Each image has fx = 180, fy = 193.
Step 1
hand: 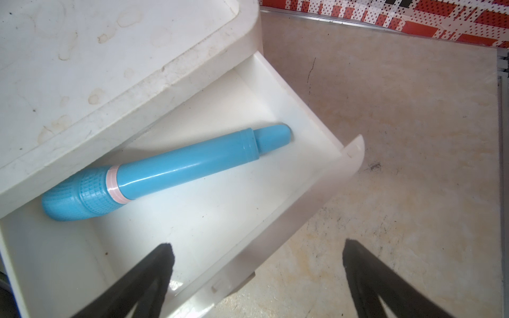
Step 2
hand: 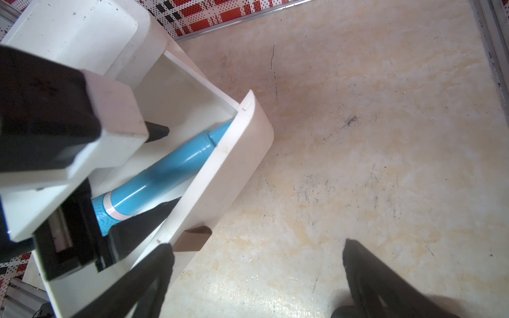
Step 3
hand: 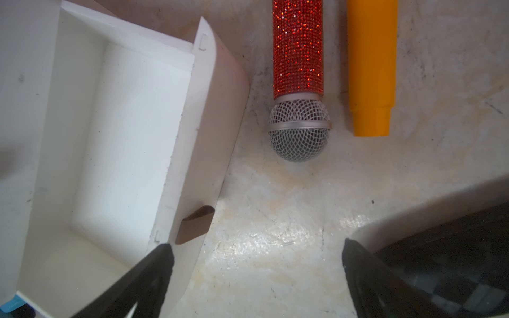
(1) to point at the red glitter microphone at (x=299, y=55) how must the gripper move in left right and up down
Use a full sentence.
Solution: Relative to where the gripper currently aims, the red glitter microphone at (x=299, y=55) lies 3 cm to the right and 9 cm up.
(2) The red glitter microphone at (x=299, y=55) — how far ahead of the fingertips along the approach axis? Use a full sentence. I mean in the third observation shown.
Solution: Along the gripper's pointing direction, the red glitter microphone at (x=299, y=55) lies ahead of the fingertips by 9 cm.
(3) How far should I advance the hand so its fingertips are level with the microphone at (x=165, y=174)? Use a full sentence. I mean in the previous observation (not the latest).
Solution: The remaining forward travel before the fingers are even with the microphone at (x=165, y=174) is 11 cm.
